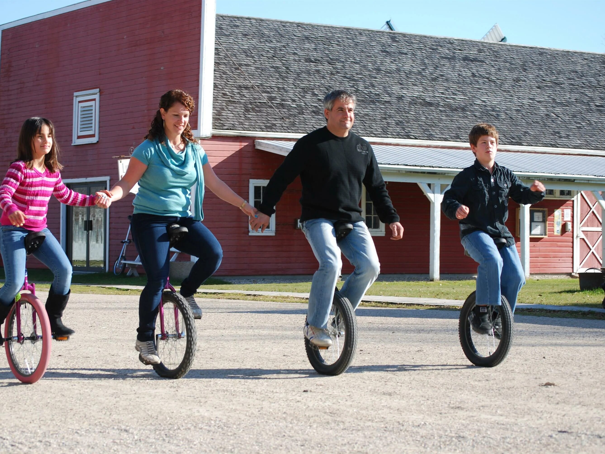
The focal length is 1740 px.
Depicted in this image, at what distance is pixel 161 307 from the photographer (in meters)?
11.8

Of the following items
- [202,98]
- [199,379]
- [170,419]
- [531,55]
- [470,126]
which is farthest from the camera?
[531,55]

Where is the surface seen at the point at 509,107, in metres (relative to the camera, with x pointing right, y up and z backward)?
(6.18, 3.55, -52.00)

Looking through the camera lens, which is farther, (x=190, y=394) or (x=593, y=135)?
(x=593, y=135)

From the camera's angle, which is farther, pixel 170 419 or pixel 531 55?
pixel 531 55

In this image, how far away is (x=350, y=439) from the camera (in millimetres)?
8117

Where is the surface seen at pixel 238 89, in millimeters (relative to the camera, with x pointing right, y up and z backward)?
(-1664, 3546, -45001)

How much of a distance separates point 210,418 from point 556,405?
194cm

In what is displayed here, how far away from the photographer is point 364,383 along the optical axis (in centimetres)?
1137

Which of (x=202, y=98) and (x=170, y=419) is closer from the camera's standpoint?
(x=170, y=419)

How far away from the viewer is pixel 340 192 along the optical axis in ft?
39.8

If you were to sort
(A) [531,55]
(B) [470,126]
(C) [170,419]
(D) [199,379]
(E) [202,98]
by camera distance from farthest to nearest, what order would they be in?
(A) [531,55] → (B) [470,126] → (E) [202,98] → (D) [199,379] → (C) [170,419]

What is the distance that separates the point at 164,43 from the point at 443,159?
7.66m

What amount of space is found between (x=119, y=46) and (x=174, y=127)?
112 ft

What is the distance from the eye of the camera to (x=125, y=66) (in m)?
45.4

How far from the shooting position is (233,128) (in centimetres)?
4269

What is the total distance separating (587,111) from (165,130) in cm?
4348

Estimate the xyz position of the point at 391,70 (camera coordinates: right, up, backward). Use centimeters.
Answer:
(267, 467, -5206)

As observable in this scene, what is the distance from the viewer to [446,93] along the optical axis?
170 feet

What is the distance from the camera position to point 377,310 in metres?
23.9

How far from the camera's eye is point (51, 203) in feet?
161

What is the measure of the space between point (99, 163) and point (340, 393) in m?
36.0

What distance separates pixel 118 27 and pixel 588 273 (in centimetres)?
1885
